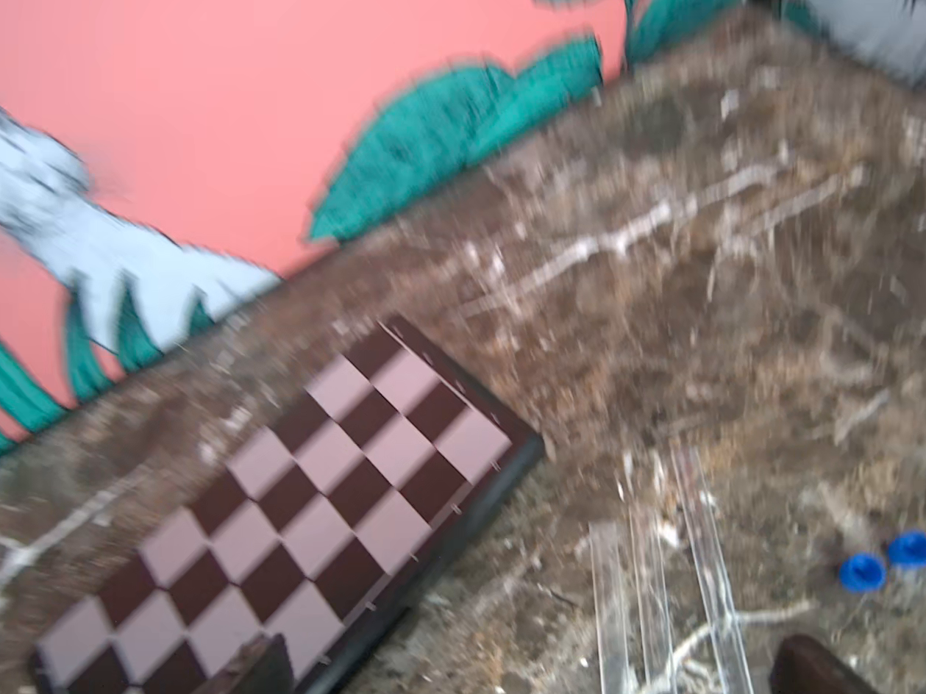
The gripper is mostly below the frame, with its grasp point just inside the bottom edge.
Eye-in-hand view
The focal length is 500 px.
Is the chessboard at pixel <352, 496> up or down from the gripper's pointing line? In the tool frame, pointing straight at the chessboard at pixel <352, 496> requires the gripper to move down.
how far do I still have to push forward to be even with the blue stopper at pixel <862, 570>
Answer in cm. The blue stopper at pixel <862, 570> is 12.2 cm ahead.
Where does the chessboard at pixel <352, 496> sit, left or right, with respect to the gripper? Left, no doubt.
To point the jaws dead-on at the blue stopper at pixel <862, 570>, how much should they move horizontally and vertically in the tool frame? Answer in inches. In the gripper frame, pointing the fingers straight at the blue stopper at pixel <862, 570> calls for a shift of 6.8 in to the right and 4.3 in down.
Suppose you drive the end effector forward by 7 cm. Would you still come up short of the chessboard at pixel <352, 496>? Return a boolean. True
